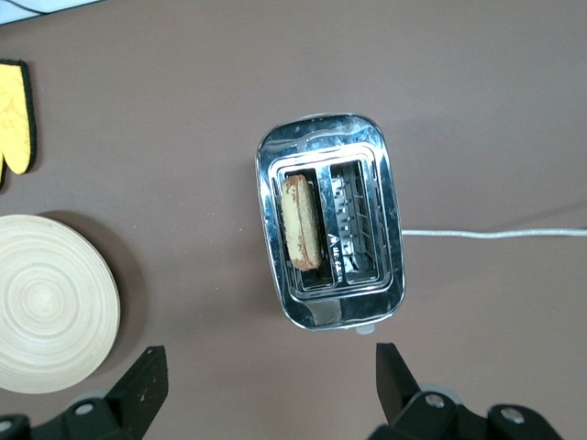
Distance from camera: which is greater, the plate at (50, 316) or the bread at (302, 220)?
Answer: the plate
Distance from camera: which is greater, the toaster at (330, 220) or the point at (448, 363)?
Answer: the point at (448, 363)
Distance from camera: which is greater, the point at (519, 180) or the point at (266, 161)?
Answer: the point at (519, 180)
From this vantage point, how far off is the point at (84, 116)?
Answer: 23.1 inches
